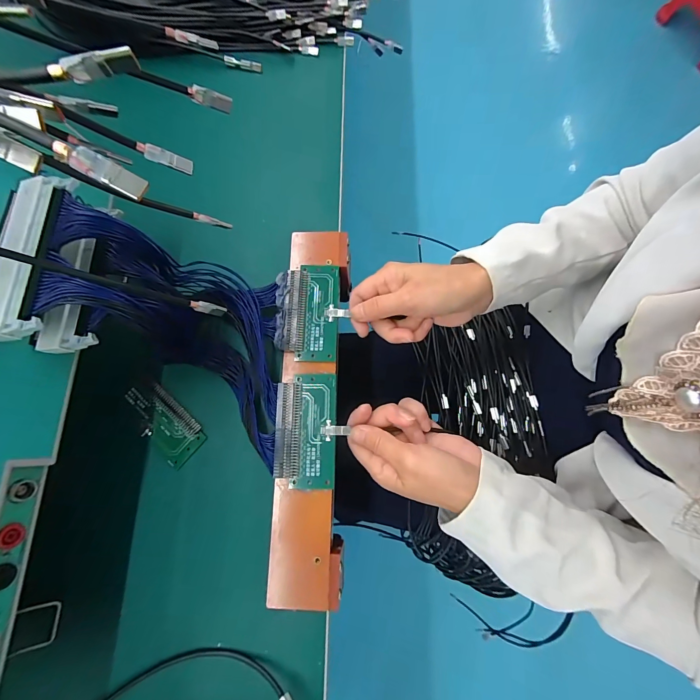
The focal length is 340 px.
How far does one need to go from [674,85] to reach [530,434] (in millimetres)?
1977

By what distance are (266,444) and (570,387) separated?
0.34 meters

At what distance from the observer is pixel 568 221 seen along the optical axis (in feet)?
1.02

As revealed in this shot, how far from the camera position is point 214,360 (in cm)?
31.7

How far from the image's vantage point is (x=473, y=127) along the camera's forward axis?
2.08 m

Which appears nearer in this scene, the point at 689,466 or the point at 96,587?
the point at 689,466

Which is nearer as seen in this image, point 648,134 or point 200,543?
point 200,543

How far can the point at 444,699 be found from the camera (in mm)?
1169

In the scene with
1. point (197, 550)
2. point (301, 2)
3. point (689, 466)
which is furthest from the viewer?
point (301, 2)

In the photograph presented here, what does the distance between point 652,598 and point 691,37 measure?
80.61 inches

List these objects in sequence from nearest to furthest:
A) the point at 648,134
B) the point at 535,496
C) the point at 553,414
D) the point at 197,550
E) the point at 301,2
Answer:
the point at 535,496 → the point at 197,550 → the point at 553,414 → the point at 301,2 → the point at 648,134

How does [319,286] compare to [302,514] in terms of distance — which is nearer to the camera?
[302,514]

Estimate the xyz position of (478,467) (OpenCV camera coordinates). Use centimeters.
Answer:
(10.2, 9.3, 26.7)

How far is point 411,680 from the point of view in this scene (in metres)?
1.18

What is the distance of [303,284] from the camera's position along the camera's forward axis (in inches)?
12.99

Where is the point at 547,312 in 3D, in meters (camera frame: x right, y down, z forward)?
(0.244, -0.046, 0.415)

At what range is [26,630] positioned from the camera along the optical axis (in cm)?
26.1

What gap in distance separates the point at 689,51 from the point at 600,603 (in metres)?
2.06

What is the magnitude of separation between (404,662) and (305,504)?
1.39 meters

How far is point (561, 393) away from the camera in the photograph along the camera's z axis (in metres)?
0.38

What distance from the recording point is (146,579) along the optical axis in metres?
0.30

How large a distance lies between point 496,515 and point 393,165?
2177 millimetres

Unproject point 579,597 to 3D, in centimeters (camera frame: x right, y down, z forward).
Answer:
(16.9, 18.3, 24.8)
